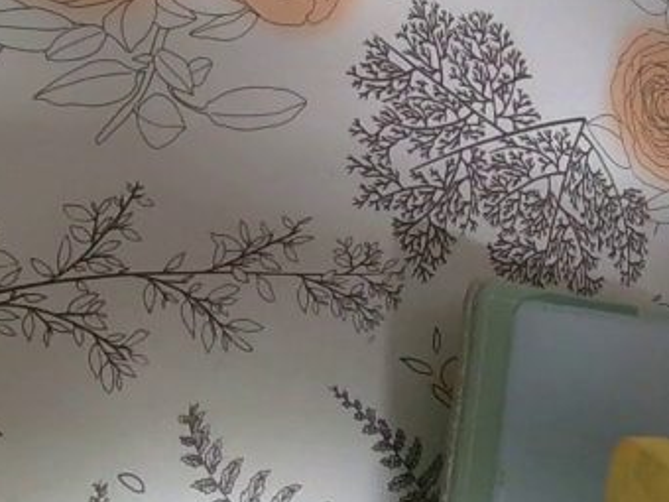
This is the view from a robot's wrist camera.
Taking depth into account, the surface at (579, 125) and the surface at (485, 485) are 84 millimeters apart.
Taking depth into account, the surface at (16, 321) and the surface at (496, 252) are 98 millimeters apart.
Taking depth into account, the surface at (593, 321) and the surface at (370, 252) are 49 millimeters apart.
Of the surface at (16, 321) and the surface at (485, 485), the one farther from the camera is the surface at (485, 485).
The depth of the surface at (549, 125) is 176 millimeters.
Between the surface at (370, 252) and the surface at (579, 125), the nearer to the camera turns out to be the surface at (370, 252).
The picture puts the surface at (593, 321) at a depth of 163 millimeters.
